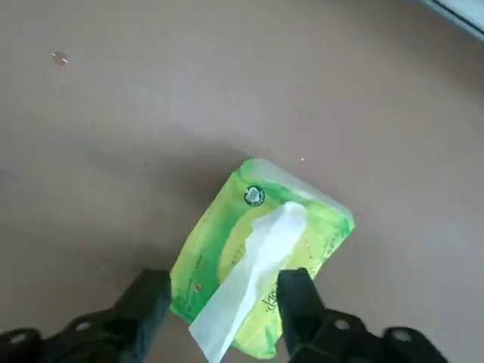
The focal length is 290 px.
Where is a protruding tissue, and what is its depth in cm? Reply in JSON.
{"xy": [257, 264], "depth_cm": 20.0}
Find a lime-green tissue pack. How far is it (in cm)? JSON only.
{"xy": [262, 249], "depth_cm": 19.9}
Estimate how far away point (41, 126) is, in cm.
24.2
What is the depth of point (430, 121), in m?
0.27
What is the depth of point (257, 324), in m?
0.21
